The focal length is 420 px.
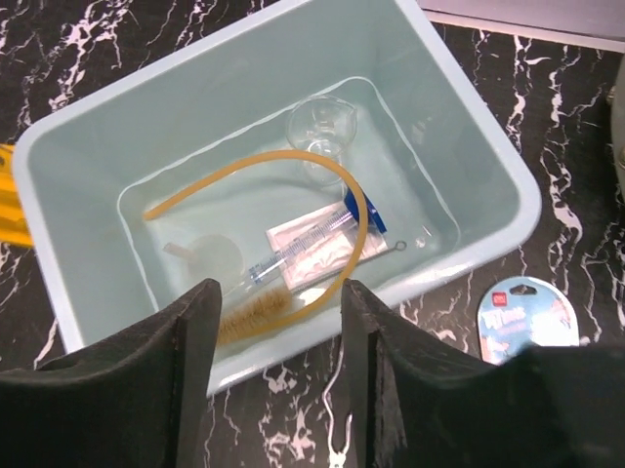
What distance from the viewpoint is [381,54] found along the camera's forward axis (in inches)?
13.11

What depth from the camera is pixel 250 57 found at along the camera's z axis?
306mm

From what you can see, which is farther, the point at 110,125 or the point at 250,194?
the point at 250,194

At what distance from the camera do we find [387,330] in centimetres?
9.5

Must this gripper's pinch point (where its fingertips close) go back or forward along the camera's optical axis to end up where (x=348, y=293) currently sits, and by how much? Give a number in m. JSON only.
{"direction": "back", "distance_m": 0.021}

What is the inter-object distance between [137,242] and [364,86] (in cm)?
24.5

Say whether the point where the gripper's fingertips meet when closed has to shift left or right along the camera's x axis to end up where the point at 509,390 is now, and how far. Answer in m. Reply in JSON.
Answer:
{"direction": "right", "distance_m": 0.030}

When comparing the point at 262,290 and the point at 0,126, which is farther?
the point at 0,126

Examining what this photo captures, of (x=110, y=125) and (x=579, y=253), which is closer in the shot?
(x=110, y=125)

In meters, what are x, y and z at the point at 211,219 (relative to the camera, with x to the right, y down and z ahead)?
(-0.097, -0.013, 0.404)

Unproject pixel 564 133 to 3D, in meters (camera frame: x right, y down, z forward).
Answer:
(0.234, -0.094, 0.398)

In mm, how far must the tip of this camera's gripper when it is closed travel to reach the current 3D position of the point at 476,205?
199

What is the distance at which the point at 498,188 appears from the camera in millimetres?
263

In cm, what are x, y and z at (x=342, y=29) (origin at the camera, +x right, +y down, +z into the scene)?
(2.2, -15.2, 31.7)

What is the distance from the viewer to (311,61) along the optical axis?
33.9cm

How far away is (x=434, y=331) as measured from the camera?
1.211 ft

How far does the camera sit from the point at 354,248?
0.35m

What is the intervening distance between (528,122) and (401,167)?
0.429ft

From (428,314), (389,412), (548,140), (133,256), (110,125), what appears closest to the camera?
(389,412)

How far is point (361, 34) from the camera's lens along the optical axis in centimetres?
32.5

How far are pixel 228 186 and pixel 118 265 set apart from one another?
132 mm

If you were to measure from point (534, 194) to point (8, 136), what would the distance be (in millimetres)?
511

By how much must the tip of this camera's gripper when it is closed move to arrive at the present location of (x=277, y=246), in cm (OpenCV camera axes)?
(-2.0, -0.8, 24.0)

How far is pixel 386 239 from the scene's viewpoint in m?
0.39

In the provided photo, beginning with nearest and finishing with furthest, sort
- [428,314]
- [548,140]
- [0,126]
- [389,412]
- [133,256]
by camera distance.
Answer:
[389,412] → [133,256] → [428,314] → [548,140] → [0,126]

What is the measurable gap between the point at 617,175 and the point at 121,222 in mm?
422

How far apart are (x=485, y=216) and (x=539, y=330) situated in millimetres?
140
